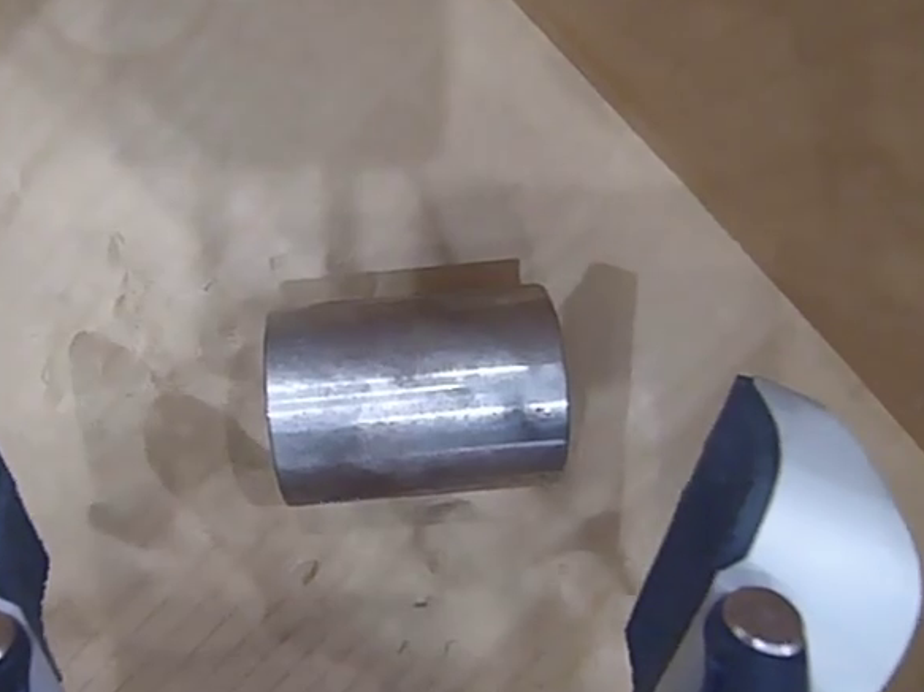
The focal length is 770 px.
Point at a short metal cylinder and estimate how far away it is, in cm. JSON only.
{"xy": [416, 388], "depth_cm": 13.0}
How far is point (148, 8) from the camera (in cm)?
14.9
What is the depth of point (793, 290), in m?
0.154
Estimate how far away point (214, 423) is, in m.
0.167
